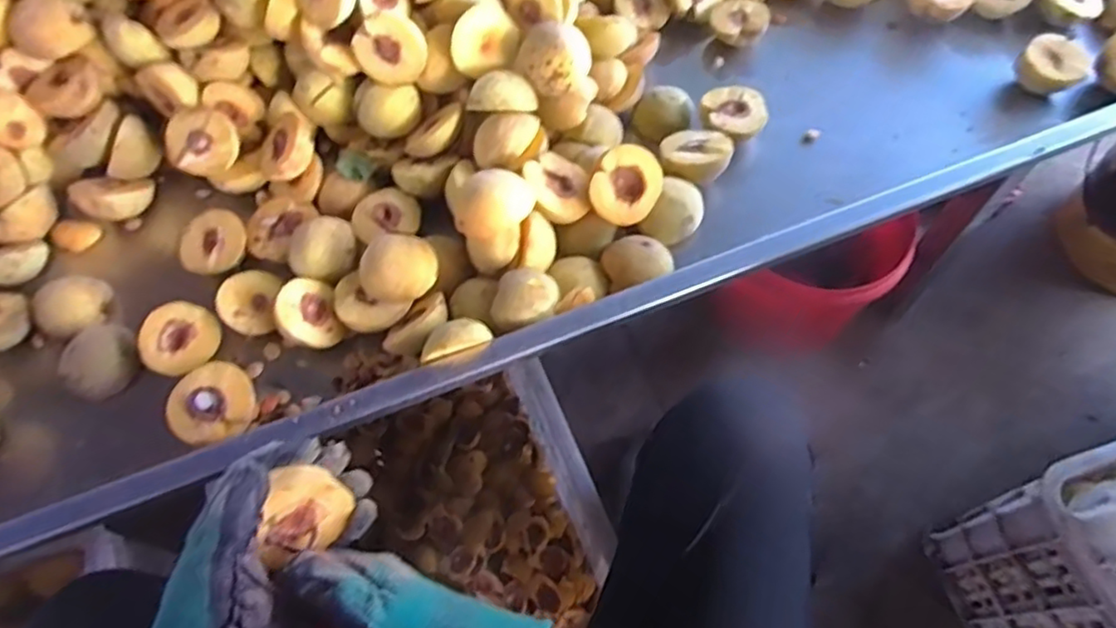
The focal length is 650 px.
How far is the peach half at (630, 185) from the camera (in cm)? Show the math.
Edges: (625, 143), (625, 227)
Actual size ≈ 7.6 cm
Size in the image = 227 − 143 = 84 px
Depth = focal length × actual size ÷ size in the image = 650 × 7.6 ÷ 84 = 58.8 cm
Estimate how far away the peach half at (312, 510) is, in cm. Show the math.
Edges: (279, 467), (278, 569)
Actual size ≈ 6.6 cm
Size in the image = √((279 − 278)² + (569 − 467)²) = 102 px
Depth = focal length × actual size ÷ size in the image = 650 × 6.6 ÷ 102 = 42.1 cm
